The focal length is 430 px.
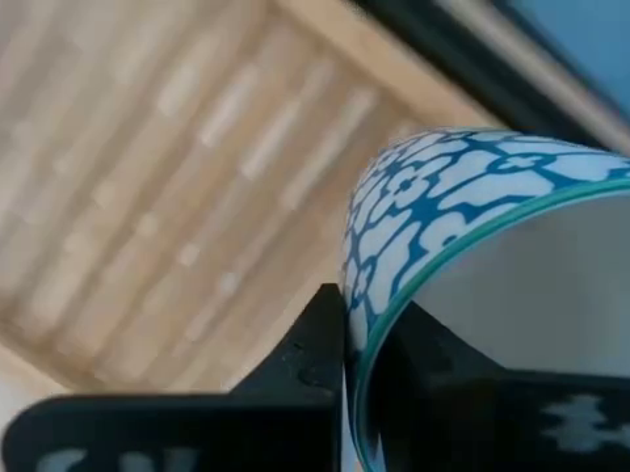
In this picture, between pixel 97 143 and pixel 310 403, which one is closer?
pixel 310 403

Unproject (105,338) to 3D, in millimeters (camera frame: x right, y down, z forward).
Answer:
(-118, 58, 237)

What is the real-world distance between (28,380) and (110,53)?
0.19m

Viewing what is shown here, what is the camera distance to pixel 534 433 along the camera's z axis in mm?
36

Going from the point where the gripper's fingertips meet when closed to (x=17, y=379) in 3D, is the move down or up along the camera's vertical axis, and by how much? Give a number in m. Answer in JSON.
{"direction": "down", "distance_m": 0.065}

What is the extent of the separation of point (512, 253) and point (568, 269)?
0.61 inches

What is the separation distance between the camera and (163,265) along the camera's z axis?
9.08 inches

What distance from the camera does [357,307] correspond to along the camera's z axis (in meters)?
0.09

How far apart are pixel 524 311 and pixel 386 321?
68mm

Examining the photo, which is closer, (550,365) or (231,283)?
(550,365)

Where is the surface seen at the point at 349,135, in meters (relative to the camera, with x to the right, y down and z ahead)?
(0.017, -0.050, 0.215)

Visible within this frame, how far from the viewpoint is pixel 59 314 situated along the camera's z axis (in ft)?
0.77

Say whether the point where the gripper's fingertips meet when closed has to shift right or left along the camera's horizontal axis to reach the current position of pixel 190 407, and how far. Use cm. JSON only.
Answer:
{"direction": "left", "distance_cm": 1.8}

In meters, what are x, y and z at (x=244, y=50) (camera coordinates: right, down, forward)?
(-0.035, -0.092, 0.210)

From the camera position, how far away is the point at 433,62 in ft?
0.65

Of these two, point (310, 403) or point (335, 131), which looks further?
point (335, 131)

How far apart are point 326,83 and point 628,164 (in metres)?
0.16

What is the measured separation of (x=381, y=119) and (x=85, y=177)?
158 mm

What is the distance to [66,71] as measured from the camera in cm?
21.6

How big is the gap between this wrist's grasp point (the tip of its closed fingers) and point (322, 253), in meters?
0.12

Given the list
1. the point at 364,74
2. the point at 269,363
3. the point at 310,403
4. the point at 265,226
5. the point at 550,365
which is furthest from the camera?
the point at 265,226

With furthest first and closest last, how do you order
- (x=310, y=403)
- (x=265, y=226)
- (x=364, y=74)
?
1. (x=265, y=226)
2. (x=364, y=74)
3. (x=310, y=403)

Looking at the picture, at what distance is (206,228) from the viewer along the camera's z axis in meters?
0.23

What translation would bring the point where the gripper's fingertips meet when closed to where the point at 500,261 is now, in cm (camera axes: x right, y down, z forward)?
(4.5, -1.2, 1.3)

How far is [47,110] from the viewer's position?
219 millimetres

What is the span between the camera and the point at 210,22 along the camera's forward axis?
0.686 feet

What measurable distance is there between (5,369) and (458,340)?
271 mm
